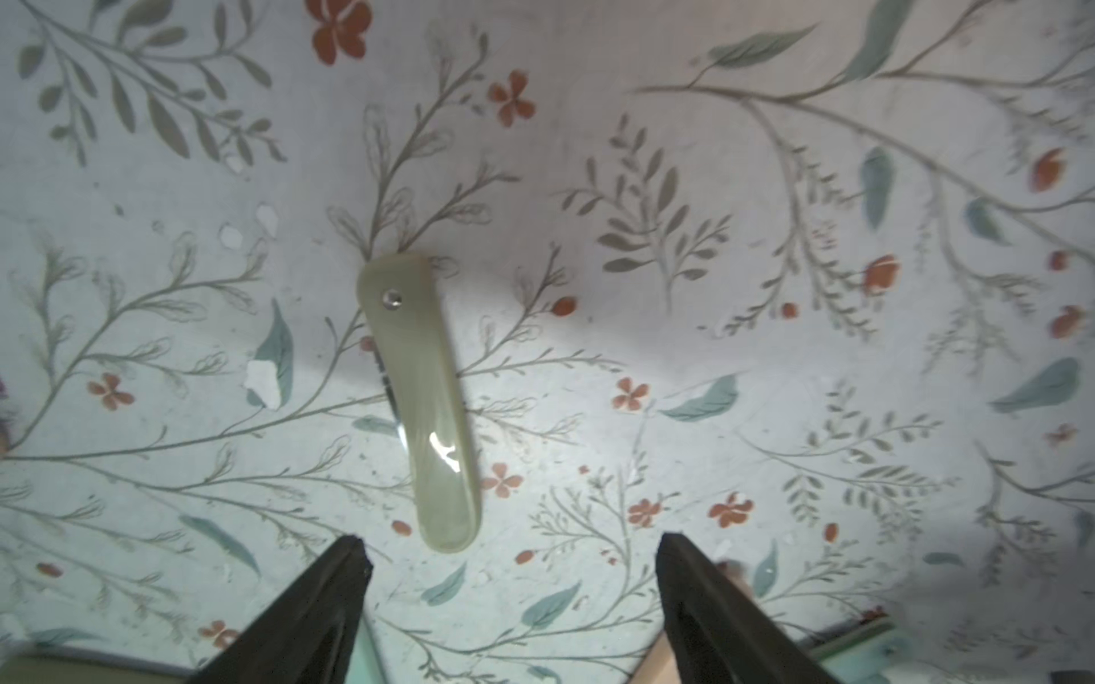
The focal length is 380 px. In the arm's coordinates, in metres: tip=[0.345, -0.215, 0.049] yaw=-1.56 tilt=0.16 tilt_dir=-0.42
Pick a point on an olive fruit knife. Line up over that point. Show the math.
Olive fruit knife: pixel (420, 403)
Going straight down, the gripper lands at: (513, 449)
Error right in the image ~ -0.031 m
Error up in the image ~ 0.018 m
Image right, in the arm's axes = (cos(yaw), sin(yaw)) = (cos(-1.56), sin(-1.56)) = (0.011, -1.000)
Image up, in the arm's axes = (-sin(yaw), cos(yaw)) = (1.000, 0.011)
Move = error right * image right + error up * image up = -0.031 * (0.011, -1.000) + 0.018 * (1.000, 0.011) = (0.018, 0.031) m
Target = tip + move = (0.345, -0.215) + (0.018, 0.031) = (0.363, -0.184) m
Length of the move = sqrt(0.018**2 + 0.031**2) = 0.036 m
Lined up before the move (within 0.02 m)? 0.036 >= 0.02, so no
